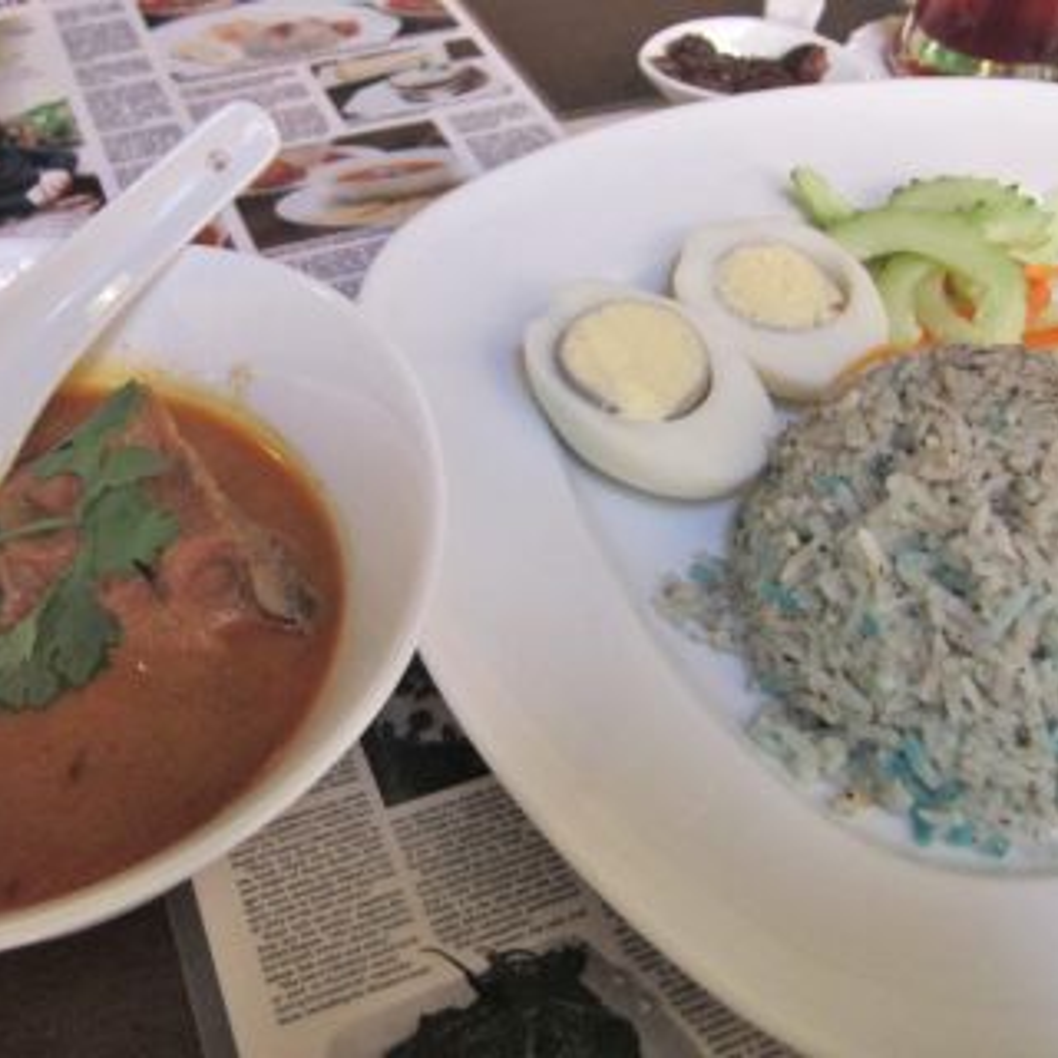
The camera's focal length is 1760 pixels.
Distance (the cucumber slice seen at (953,256), the cilantro garnish seen at (64,613)) (centimetres)	24.5
the white ceramic bowl seen at (738,44) distance from viewpoint (centimetres)	54.6
the surface at (408,778) observed depth (centimetres)	35.9
3D dist the white ceramic bowl seen at (738,44) to the halved boiled egg seen at (649,391) (centimetres)	18.8
the cilantro garnish seen at (64,613) camera distance (centimetres)	32.1
